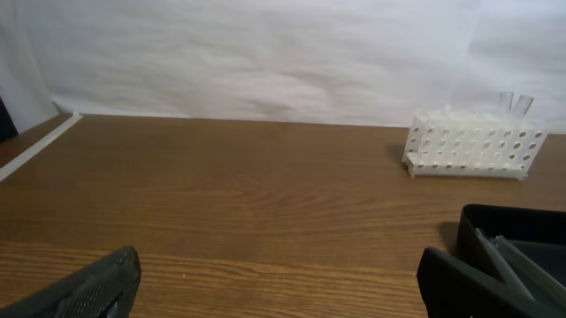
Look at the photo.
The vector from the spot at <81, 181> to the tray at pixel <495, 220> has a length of 56.5 centimetres.
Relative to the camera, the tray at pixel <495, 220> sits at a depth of 33.0 centimetres.
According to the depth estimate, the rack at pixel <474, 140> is 42.7 centimetres from the camera.
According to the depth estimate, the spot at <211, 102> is 63.2 centimetres from the camera.
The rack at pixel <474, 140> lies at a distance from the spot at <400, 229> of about 19.7 centimetres.
